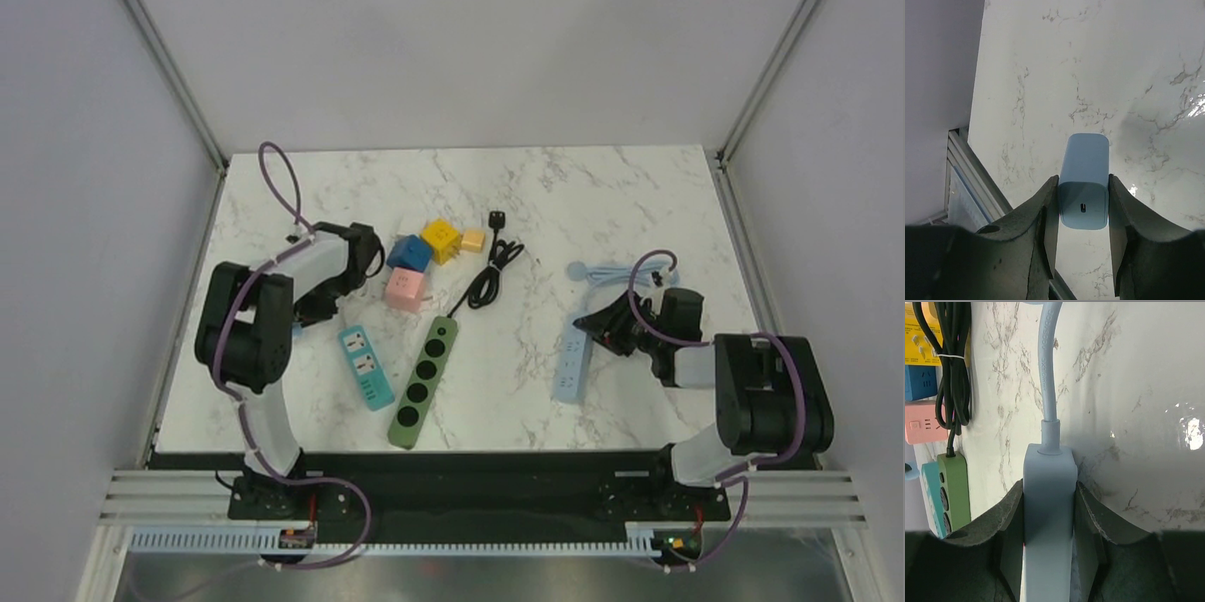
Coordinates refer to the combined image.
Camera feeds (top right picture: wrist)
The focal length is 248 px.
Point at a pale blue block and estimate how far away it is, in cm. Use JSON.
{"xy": [1084, 170], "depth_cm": 13.2}
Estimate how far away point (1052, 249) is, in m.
0.121
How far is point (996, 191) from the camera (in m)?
0.385
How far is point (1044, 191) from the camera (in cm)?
11.8
